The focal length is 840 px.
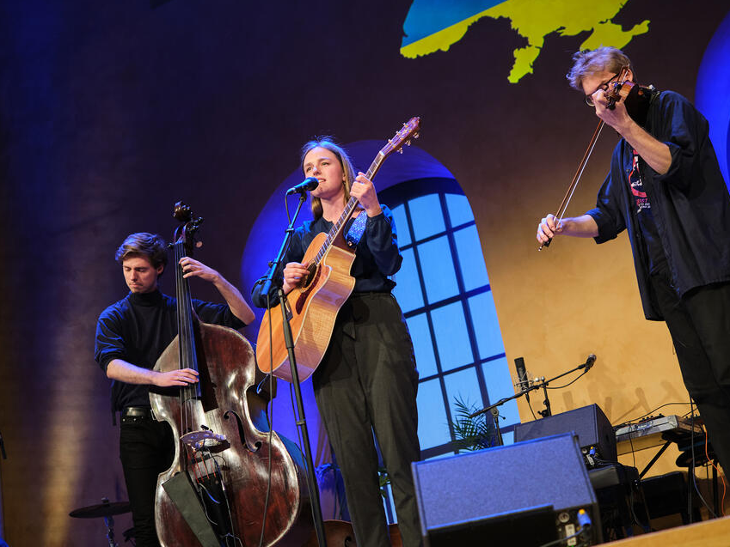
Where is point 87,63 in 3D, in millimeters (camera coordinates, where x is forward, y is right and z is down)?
(6718, -2139, -1622)

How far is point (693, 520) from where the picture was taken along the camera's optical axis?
3.95m

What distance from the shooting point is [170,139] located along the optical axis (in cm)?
627

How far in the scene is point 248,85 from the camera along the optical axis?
609 centimetres

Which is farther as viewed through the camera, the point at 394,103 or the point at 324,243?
the point at 394,103

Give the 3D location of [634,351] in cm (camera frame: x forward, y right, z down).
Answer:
(444, 146, 42)

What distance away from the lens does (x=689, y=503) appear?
380 centimetres

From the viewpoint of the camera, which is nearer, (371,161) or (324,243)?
(324,243)

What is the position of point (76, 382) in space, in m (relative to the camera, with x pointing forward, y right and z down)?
(6.07, -2.03, 0.77)

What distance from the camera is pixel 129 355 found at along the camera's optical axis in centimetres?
383

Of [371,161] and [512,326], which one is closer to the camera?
[512,326]

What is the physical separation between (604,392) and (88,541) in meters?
3.55

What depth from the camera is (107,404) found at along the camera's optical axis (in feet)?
19.6

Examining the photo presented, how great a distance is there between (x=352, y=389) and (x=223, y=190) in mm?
3464

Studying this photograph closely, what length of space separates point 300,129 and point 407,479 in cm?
367

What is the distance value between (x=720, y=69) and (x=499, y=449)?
12.7 ft

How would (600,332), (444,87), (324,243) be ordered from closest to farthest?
(324,243) < (600,332) < (444,87)

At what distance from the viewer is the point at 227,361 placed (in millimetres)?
3410

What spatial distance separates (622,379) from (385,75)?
254 centimetres

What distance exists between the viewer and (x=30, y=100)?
22.5ft

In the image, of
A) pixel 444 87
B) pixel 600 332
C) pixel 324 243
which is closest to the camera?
pixel 324 243

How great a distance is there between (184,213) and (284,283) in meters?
0.89

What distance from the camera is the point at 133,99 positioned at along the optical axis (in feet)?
21.3
